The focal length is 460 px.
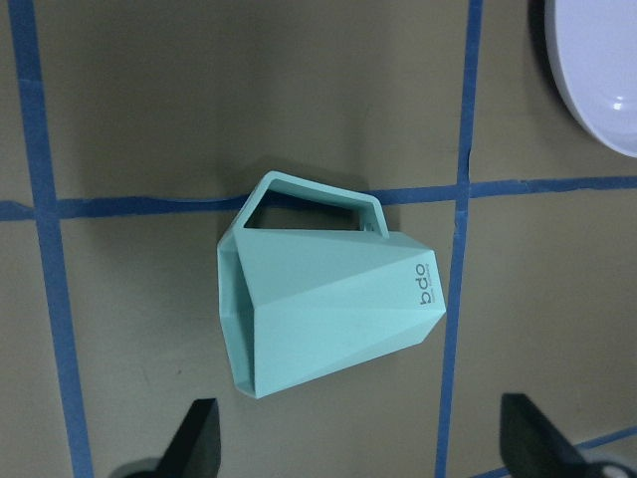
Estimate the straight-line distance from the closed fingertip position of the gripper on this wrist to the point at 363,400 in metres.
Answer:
0.167

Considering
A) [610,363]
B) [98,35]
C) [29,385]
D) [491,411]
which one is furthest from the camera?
[610,363]

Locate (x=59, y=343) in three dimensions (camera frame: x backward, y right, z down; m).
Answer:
(-0.239, -0.136, 0.053)

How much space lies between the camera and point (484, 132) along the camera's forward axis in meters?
0.298

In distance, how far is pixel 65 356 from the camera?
242 mm

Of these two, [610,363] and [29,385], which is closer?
[29,385]

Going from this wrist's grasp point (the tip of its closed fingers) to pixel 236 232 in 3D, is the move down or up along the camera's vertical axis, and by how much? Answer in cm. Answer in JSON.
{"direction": "up", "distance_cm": 6.1}

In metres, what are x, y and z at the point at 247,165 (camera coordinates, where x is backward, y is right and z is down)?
(-0.251, -0.040, -0.041)

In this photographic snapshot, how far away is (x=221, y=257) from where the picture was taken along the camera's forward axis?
0.838 feet

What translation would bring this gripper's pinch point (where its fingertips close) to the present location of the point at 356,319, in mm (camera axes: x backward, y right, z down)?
(-55, 4, -21)

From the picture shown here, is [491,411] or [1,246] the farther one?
[491,411]

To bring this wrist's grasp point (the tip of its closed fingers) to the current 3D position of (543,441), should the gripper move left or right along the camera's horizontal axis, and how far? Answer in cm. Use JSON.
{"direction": "right", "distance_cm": 4.4}

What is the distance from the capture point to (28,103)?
210 millimetres

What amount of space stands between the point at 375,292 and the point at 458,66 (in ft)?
0.507

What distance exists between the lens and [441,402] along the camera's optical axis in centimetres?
34.3

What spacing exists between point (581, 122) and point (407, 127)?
11.5 cm

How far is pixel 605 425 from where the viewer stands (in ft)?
1.376

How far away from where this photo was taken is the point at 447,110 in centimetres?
28.5

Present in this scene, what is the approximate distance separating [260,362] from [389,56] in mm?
184

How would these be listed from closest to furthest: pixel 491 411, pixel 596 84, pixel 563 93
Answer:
pixel 563 93 → pixel 596 84 → pixel 491 411

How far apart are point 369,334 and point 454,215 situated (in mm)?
123

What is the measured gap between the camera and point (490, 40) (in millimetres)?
284

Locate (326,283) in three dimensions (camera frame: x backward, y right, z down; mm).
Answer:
(-211, 3, 19)

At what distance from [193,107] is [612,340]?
1.260ft

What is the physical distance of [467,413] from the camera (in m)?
0.355

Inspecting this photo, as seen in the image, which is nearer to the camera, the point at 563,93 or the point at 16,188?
the point at 16,188

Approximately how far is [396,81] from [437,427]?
25.0 cm
